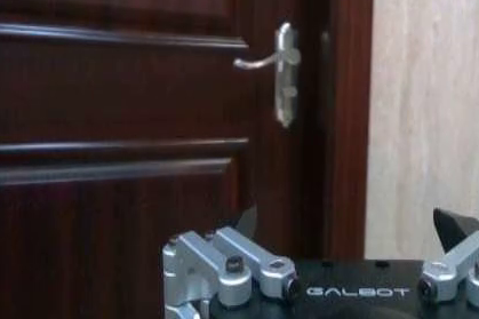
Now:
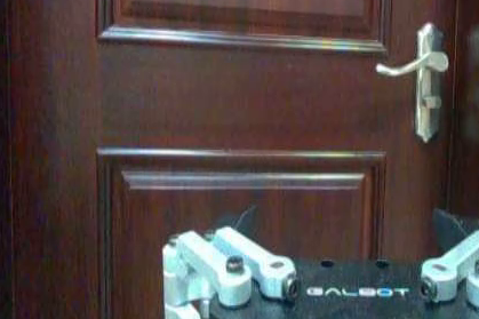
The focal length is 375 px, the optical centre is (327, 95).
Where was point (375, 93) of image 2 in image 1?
[238, 85]
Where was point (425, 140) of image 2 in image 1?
[285, 125]
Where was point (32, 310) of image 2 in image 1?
out of view
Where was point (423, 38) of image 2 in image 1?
[281, 36]
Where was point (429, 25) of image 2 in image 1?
[286, 24]
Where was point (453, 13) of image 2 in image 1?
[307, 14]
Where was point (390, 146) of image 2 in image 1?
[253, 132]
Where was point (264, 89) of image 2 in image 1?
[129, 83]
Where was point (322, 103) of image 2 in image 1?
[188, 95]
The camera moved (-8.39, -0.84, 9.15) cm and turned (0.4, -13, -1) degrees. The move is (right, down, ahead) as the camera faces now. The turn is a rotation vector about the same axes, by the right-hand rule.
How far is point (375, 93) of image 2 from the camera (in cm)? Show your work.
Same point in image 1: (238, 85)
Lens distortion: small
Without the rotation = (238, 85) rotated by (-0.4, 13, 1) degrees = (325, 87)
Disparity in x = 325 - 375 = -50 px
Pixels from centre = 325 - 327 = -2 px
Depth = (focal length * move right - pixels from centre * move ahead) / disparity = (375 * (-8.39) - (-2) * 9.15) / (-50) = (-3146.25 - (-18.3)) / (-50) = -3127.95 / (-50) = 62.6 cm
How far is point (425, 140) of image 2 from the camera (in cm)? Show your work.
Same point in image 1: (285, 125)
Lens distortion: small, but non-square pixels can throw off triangulation
Estimated depth ≈ 63.9 cm
